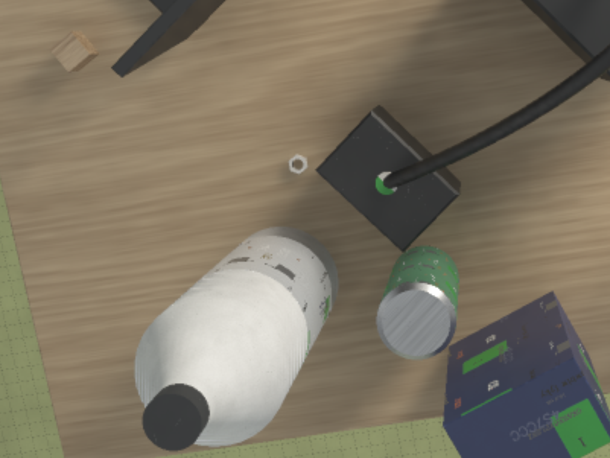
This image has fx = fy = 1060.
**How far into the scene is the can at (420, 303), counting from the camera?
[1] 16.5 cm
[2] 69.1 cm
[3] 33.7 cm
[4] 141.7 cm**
[2] 69.1 cm

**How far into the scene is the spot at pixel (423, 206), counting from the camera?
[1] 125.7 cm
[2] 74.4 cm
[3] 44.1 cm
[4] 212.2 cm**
[2] 74.4 cm

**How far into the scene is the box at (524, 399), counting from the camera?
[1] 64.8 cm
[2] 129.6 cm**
[1] 64.8 cm

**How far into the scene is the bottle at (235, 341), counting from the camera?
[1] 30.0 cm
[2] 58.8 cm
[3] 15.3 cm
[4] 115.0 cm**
[2] 58.8 cm

